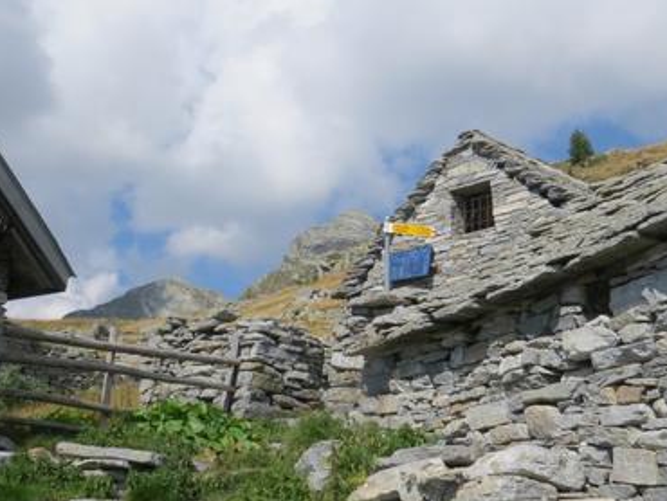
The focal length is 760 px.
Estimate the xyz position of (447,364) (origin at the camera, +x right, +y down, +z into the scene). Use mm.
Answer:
(1542, 1547, 10392)

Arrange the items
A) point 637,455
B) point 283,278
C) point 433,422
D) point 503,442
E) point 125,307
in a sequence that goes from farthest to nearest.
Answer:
point 125,307
point 283,278
point 433,422
point 503,442
point 637,455

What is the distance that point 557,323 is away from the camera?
8129mm

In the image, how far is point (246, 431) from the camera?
12.5m

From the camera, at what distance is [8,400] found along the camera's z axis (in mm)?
12428

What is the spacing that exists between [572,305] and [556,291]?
362mm

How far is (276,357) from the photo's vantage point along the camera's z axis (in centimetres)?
1508

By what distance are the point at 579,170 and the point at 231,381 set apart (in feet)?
110

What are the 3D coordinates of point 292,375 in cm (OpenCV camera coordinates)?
(-82, 250, 1527)

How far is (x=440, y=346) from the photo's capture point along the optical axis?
1061 cm

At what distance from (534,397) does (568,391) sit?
41 cm

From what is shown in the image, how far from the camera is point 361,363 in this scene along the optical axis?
14.5 meters

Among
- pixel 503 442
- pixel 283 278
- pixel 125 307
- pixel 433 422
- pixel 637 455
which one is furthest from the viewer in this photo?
pixel 125 307

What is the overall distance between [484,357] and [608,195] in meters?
2.45

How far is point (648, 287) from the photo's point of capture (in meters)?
6.92

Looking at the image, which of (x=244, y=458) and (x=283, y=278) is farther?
(x=283, y=278)

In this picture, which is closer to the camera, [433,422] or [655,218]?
[655,218]

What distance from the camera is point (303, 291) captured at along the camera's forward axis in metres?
41.2

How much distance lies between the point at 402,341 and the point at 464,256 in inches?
237

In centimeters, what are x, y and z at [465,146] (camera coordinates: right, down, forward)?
(313, -245, 1818)

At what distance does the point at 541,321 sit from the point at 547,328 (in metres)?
0.16

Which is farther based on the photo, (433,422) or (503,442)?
(433,422)

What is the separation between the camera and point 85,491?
9.00 meters
